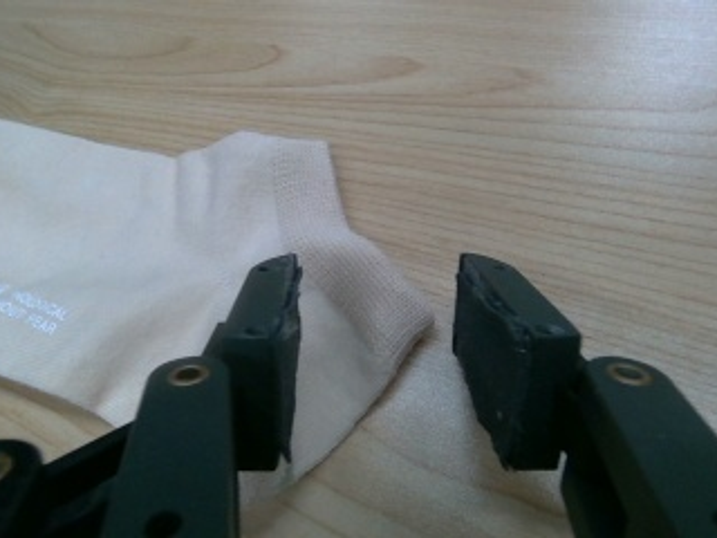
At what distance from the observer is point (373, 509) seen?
0.323ft

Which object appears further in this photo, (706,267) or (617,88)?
(617,88)

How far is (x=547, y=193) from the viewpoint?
0.125 m

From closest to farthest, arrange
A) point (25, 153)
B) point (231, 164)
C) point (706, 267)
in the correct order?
point (706, 267), point (231, 164), point (25, 153)

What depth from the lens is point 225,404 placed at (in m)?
0.062

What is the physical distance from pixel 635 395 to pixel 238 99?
0.482 ft

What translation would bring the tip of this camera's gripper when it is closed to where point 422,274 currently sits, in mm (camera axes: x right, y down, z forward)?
(11, -5, 9)

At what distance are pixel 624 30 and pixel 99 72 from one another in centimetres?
18.6

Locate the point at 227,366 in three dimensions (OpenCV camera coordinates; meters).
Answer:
(-0.019, 0.014, 0.069)

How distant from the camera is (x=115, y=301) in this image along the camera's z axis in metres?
0.114

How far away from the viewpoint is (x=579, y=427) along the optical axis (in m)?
0.068

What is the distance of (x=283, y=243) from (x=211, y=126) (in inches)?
2.82

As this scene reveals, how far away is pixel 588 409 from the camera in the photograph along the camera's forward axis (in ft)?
0.215

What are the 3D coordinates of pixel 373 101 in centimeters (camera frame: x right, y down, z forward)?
(0.4, -5.2, 15.2)

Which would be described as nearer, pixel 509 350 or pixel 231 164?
pixel 509 350

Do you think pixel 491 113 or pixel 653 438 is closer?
pixel 653 438

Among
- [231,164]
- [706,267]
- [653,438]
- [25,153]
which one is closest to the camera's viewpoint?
[653,438]

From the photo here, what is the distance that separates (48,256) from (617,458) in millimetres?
147

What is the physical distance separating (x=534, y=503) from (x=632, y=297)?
0.162 feet

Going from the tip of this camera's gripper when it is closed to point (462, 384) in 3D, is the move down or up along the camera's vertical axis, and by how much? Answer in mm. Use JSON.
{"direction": "down", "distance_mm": 19}

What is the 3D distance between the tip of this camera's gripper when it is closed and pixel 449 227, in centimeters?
2.9

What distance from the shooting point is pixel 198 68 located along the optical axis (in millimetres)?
177

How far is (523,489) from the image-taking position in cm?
9.6

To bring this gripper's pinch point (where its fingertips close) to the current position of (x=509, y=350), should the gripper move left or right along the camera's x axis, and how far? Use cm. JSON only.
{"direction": "right", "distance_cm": 1.8}

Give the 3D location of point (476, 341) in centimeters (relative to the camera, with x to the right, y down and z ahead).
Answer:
(2.0, 1.2, 8.4)

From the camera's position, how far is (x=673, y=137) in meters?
0.126

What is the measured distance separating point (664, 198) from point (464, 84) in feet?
0.209
